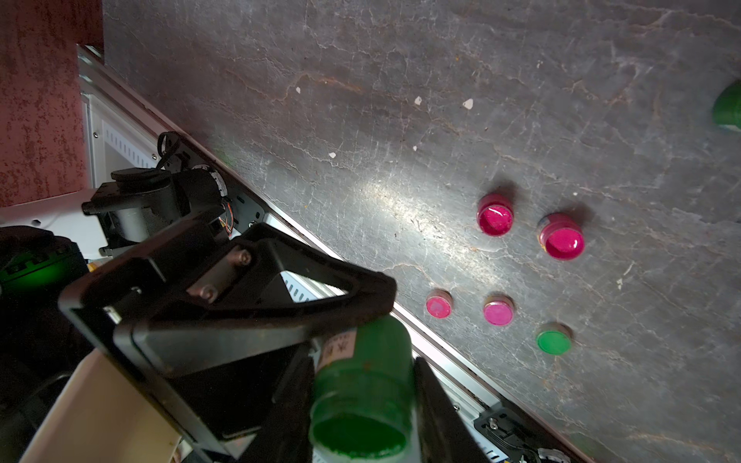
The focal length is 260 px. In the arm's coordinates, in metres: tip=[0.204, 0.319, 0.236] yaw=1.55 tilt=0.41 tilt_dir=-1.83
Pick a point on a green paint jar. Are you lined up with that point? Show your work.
Green paint jar: pixel (361, 397)
Going straight down, the gripper lands at: (367, 374)
Gap right in the image ≈ 0.006 m (measured in the arm's xy plane; from this camera angle, the point appears left of the landing spot)
Gap up in the image ≈ 0.015 m (measured in the arm's xy plane; from this camera angle, the point appears below the landing spot)
Image right, in the arm's axes = (cos(yaw), sin(yaw)) = (cos(1.55), sin(1.55)) = (0.021, 1.000)
Image up, in the arm's axes = (-sin(yaw), cos(yaw)) = (-1.000, 0.021)
Move = gap right × image right + gap up × image up = 0.006 × (0.021, 1.000) + 0.015 × (-1.000, 0.021) = (-0.015, 0.006) m
New position = tip + move = (0.204, 0.319) + (-0.015, 0.006) = (0.189, 0.325) m
Distance to move = √((-0.015)² + 0.006²) = 0.016 m
Lined up (within 0.02 m)? 0.016 < 0.02, so yes
